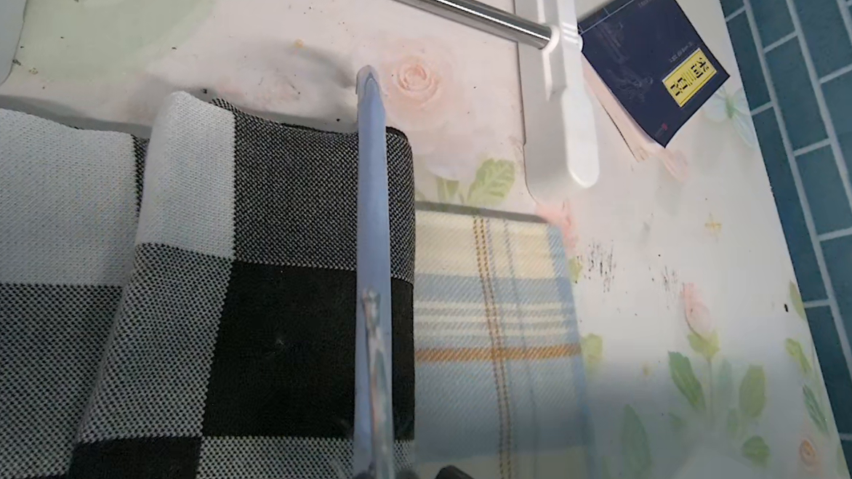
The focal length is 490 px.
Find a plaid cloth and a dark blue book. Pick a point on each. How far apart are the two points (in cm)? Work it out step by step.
Plaid cloth: pixel (31, 384), depth ≈ 20.4 cm
Dark blue book: pixel (651, 57), depth ≈ 48.4 cm
Offset across the image ≈ 46.0 cm
Depth offset = 48.4 - 20.4 = 28.0 cm
Straight-line distance = √(offset across the image² + depth offset²) = √(46.0² + 28.0²) = 53.9 cm
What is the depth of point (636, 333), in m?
0.39
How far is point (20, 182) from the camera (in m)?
0.22
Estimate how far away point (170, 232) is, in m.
0.23
